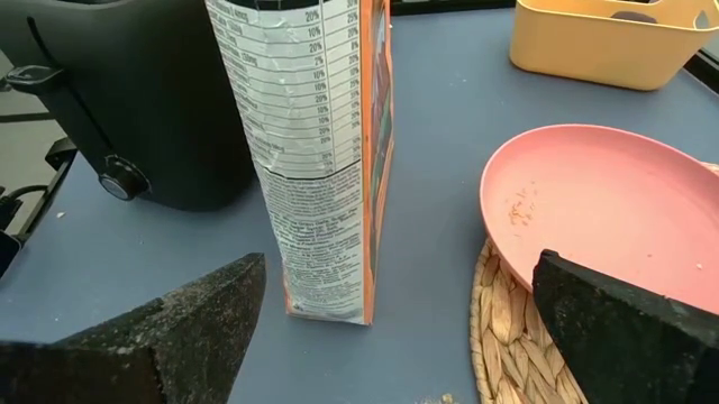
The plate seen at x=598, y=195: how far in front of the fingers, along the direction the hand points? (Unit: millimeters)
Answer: That'd be 185 millimeters.
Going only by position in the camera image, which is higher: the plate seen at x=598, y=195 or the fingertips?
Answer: In the camera image, the plate seen at x=598, y=195 appears higher than the fingertips.
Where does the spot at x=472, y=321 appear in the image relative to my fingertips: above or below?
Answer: In the image, the spot at x=472, y=321 is below the fingertips.
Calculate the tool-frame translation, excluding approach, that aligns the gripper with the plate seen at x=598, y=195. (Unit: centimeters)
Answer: Shift 18.6 centimeters to the right and 4.2 centimeters down.
